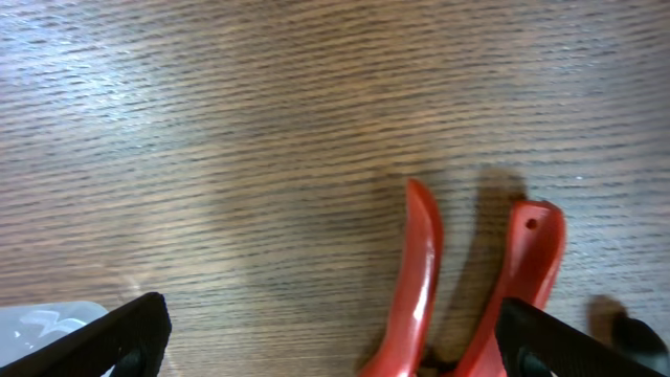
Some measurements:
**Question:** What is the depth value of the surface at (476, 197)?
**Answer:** 10.8cm

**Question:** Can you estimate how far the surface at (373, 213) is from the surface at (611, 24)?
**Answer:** 8.3cm

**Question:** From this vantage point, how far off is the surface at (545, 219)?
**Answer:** 9.9cm

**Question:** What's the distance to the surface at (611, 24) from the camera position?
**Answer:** 8.9cm

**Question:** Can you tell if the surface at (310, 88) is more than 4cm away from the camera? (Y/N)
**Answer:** Y

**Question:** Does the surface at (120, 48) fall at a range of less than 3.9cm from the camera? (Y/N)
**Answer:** N

